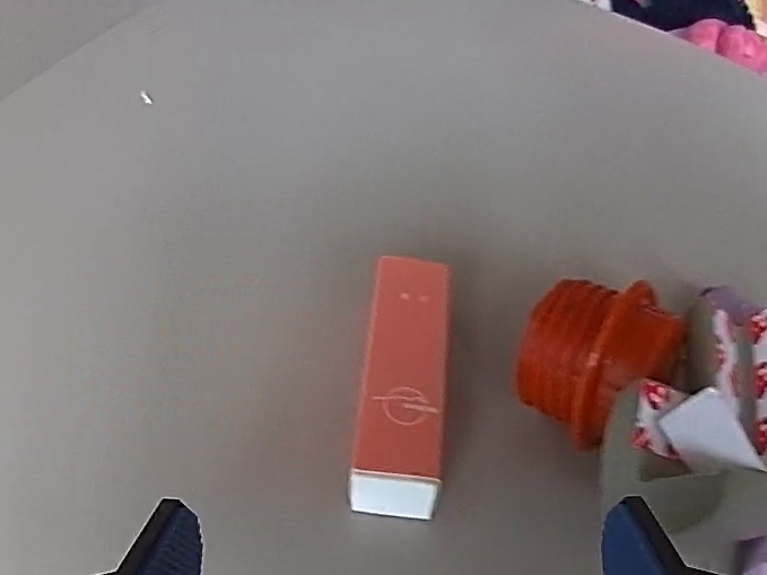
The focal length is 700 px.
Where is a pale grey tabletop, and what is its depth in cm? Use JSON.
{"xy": [177, 267], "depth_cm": 20.3}
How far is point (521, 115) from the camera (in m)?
0.270
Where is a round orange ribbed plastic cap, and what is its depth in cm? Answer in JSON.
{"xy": [573, 357], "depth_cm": 15.8}
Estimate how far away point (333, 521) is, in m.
0.161
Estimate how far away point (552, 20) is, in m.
0.331
